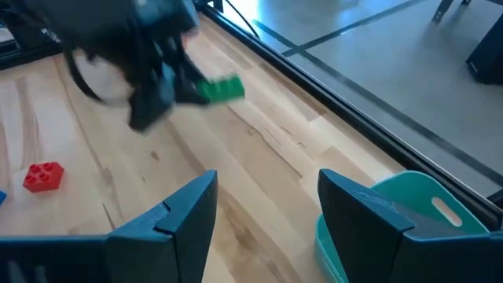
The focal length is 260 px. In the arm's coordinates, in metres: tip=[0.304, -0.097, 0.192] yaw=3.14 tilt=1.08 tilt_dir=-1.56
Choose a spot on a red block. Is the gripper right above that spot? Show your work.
Red block: at (42, 179)
Spot straight below the gripper: below the picture
Gap right in the picture ≈ -0.276 m
Gap up in the picture ≈ 0.114 m
Picture right, in the arm's axes = (cos(yaw), sin(yaw)) = (cos(3.14), sin(3.14)) = (-1.000, 0.002)
Picture up, in the arm's axes = (-sin(yaw), cos(yaw)) = (-0.002, -1.000)
Move = gap right × picture right + gap up × picture up = -0.276 × (-1.000, 0.002) + 0.114 × (-0.002, -1.000) = (0.276, -0.115) m
Target = tip + move = (0.304, -0.097) + (0.276, -0.115) = (0.580, -0.212) m
Distance to move = √(0.276² + (-0.115)²) = 0.299 m
Lined up (within 0.02 m)? 0.299 ≥ 0.02, so no
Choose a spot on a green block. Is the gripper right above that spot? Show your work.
Green block: at (224, 90)
Spot straight below the gripper: below the picture
Gap right in the picture ≈ -0.049 m
Gap up in the picture ≈ 0.227 m
Picture right, in the arm's axes = (cos(yaw), sin(yaw)) = (cos(3.14), sin(3.14)) = (-1.000, 0.002)
Picture up, in the arm's axes = (-sin(yaw), cos(yaw)) = (-0.002, -1.000)
Move = gap right × picture right + gap up × picture up = -0.049 × (-1.000, 0.002) + 0.227 × (-0.002, -1.000) = (0.049, -0.227) m
Target = tip + move = (0.304, -0.097) + (0.049, -0.227) = (0.353, -0.324) m
Distance to move = √(0.049² + (-0.227)²) = 0.232 m
Lined up (within 0.02 m)? 0.232 ≥ 0.02, so no
